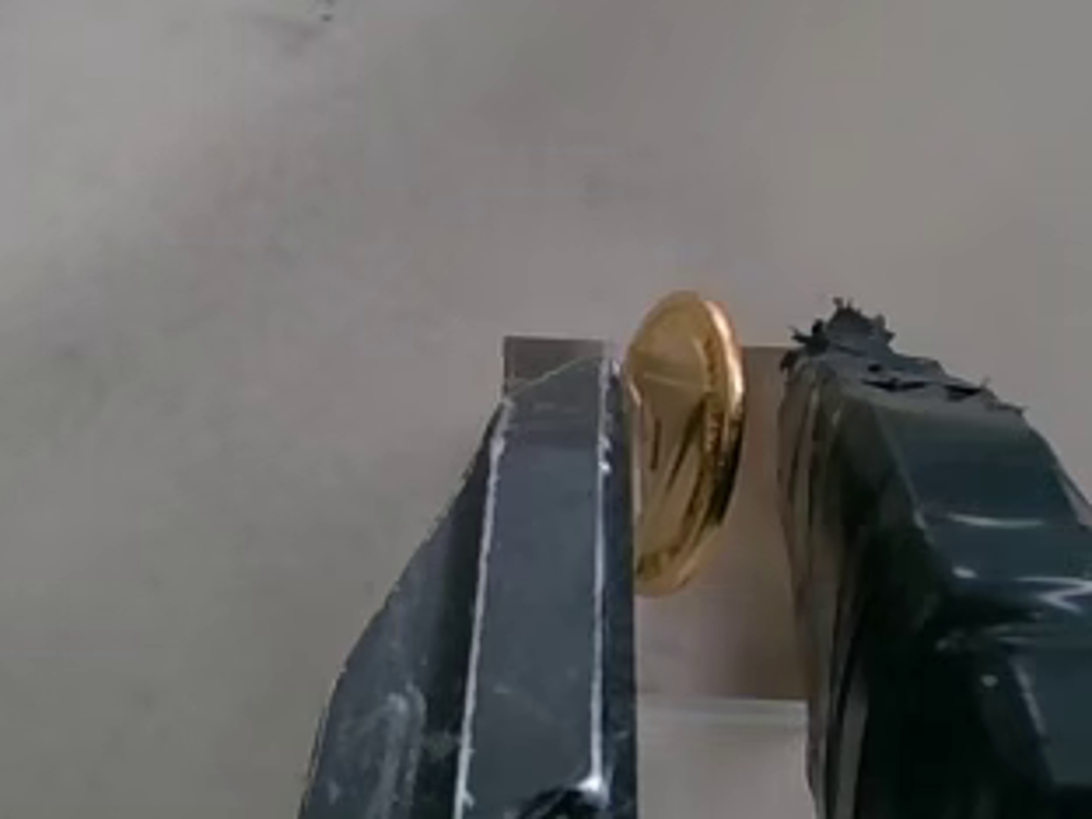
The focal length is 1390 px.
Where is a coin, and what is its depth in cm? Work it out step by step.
Location: (684, 432)
Endpoints: (680, 292), (696, 575)
Size in pixels = √((696 − 680)² + (575 − 292)²) = 283 px
True size ≈ 2.1 cm
Distance from the camera = focal length × true size / size in pixels = 1390 × 2.1 / 283 = 10.3 cm
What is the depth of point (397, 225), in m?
0.148
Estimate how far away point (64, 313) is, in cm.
14.5
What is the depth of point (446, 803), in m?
0.060
